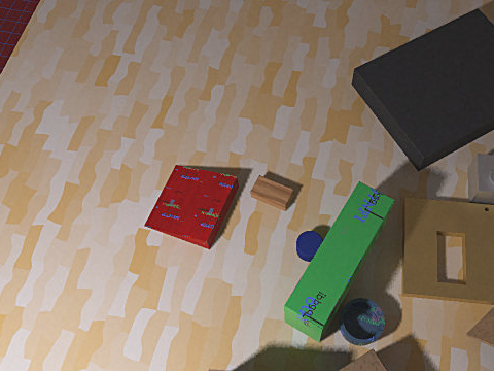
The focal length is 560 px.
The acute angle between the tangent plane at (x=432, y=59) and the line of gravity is 90 degrees.
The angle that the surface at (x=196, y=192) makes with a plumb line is 72 degrees.
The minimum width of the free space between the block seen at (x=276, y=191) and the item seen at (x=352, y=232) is 8 cm.
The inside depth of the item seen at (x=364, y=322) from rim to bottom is 2 cm.
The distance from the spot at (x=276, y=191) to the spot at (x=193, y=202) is 11 cm.
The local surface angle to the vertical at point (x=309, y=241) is 90 degrees.
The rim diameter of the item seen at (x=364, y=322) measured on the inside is 5 cm.
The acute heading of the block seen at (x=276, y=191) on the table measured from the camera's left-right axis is 27 degrees.
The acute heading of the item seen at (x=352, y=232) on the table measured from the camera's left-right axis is 57 degrees.
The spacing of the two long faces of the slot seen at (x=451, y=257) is 4 cm.
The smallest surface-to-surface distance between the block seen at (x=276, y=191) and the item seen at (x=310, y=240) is 5 cm.
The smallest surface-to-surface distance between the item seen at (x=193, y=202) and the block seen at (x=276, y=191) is 2 cm.
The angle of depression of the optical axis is 64 degrees.
